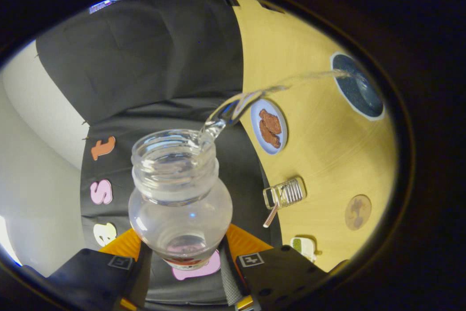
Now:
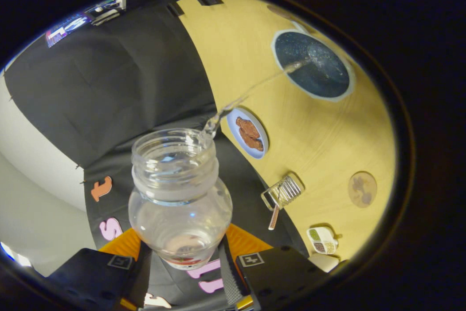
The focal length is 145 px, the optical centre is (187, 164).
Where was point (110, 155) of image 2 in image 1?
[120, 117]
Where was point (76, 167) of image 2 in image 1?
[83, 122]
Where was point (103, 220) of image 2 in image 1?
[96, 181]
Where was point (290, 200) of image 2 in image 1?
[290, 203]
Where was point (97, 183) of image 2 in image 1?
[99, 142]
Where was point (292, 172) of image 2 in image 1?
[300, 177]
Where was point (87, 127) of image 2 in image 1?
[105, 87]
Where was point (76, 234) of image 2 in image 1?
[64, 191]
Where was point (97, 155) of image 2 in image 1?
[107, 114]
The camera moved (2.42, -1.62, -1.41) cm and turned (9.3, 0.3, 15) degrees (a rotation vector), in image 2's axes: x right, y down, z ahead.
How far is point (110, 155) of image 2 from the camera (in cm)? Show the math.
In image 1: (120, 117)
Lens distortion: too large to triangulate
Depth: about 120.9 cm
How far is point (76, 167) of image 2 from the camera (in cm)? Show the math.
In image 1: (83, 122)
Lens distortion: too large to triangulate
Depth: about 131.2 cm
